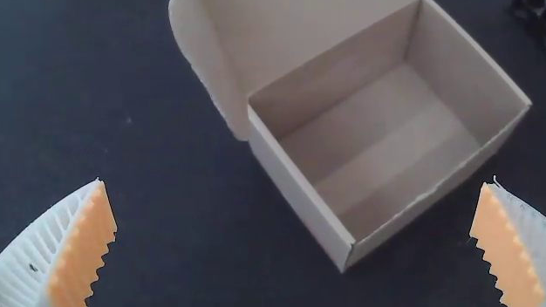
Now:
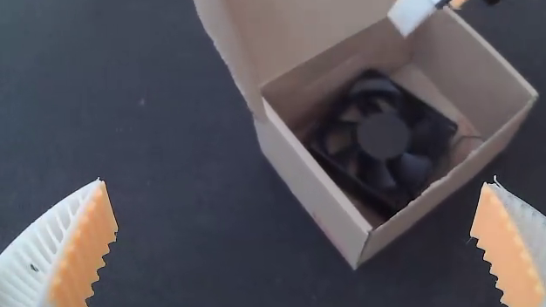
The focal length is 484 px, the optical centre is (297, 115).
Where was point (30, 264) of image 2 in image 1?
on the gripper
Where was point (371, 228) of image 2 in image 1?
[354, 241]
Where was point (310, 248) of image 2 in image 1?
[299, 252]
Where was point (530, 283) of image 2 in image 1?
on the gripper
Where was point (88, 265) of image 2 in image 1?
on the gripper
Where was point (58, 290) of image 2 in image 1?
on the gripper
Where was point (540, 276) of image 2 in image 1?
on the gripper
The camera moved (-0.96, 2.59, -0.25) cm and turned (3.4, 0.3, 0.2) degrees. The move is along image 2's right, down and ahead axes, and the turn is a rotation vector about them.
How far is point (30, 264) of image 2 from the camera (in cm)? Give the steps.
Match in image 1: it moves with the camera, so can't triangulate
Depth by eye ~ 8.7 cm
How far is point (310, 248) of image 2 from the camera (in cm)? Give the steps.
Match in image 1: (299, 252)
Lens distortion: small
With the camera's turn undone = (299, 252) rotated by (-3.4, -0.3, -0.2) degrees = (297, 284)
Disparity in y = 284 - 248 = 36 px
Pixels from centre = 284 - 115 = 169 px
Depth = (focal length * move down - pixels from centre * move ahead) / disparity = (484 * 2.59 - 169 * (-0.25)) / 36 = (1253.56 - (-42.25)) / 36 = 1295.81 / 36 = 36.0 cm
